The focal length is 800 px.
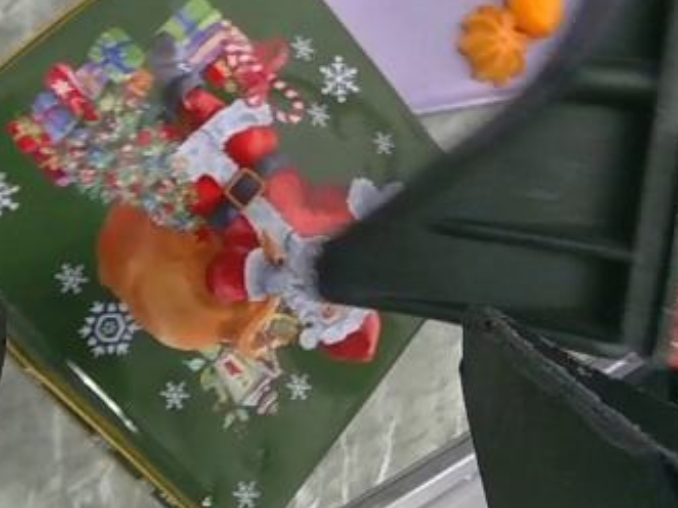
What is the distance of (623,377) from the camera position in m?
0.50

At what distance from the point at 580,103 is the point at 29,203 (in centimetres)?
15.7

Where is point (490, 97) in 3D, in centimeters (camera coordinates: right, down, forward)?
(7.9, -8.3, 43.0)

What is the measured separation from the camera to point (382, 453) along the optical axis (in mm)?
399

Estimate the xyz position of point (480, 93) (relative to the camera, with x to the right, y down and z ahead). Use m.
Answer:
(0.074, -0.085, 0.427)

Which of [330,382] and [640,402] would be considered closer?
[640,402]

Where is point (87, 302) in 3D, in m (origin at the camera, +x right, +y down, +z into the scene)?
(-0.078, 0.015, 0.244)

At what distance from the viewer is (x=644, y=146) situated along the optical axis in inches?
7.39

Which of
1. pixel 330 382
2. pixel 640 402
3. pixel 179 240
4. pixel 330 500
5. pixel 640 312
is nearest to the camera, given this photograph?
pixel 640 402

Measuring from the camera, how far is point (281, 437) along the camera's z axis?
0.28 metres

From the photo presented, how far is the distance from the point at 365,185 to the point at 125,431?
12.7 centimetres

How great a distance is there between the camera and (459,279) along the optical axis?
0.20m

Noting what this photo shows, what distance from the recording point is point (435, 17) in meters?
0.41

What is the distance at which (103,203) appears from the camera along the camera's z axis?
24.8 centimetres

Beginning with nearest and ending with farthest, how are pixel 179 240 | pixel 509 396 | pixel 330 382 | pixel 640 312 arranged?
pixel 509 396 < pixel 640 312 < pixel 179 240 < pixel 330 382

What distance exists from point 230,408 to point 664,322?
14.3 centimetres

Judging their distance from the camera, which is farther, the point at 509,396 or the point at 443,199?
the point at 443,199

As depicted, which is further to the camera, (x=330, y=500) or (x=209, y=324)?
(x=330, y=500)

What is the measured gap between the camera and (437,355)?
1.371 feet

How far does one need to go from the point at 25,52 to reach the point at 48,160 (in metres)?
0.04

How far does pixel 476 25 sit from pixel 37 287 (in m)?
0.27

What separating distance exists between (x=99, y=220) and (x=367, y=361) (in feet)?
0.37

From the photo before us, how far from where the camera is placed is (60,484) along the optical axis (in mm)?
312
